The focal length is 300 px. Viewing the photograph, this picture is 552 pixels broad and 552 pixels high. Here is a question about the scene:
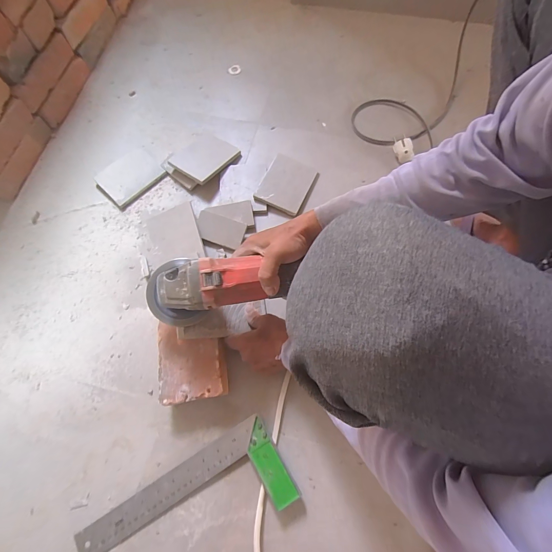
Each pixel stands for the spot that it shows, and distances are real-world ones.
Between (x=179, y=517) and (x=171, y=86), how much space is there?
829 mm

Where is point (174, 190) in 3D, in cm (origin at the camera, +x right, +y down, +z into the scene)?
(-20.7, -17.5, 61.4)

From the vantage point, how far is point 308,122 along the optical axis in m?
0.67

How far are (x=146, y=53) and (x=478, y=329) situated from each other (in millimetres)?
916

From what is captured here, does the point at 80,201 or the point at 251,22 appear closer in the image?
the point at 80,201

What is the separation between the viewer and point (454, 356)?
13.2 centimetres

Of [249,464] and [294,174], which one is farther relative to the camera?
[294,174]

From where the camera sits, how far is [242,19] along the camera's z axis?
79.6cm

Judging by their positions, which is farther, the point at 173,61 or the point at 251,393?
the point at 173,61

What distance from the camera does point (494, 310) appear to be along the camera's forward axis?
137mm

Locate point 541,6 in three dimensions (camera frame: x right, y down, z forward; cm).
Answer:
(25.2, -25.5, 28.7)

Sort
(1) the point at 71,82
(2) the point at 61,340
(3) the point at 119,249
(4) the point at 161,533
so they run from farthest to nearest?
(1) the point at 71,82 → (3) the point at 119,249 → (2) the point at 61,340 → (4) the point at 161,533

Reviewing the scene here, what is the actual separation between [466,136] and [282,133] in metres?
0.42

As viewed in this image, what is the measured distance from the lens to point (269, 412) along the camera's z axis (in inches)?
18.60

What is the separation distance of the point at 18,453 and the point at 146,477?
0.663 feet

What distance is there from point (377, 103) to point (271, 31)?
1.130 ft

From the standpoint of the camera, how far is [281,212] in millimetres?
592

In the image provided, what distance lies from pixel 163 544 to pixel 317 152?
718 millimetres

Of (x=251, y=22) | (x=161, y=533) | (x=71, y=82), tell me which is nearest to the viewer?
(x=161, y=533)

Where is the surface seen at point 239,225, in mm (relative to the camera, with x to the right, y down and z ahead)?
(-68, -94, 561)

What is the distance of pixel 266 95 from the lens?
0.70m

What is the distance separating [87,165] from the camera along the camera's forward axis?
0.63m

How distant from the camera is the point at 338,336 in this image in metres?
0.15
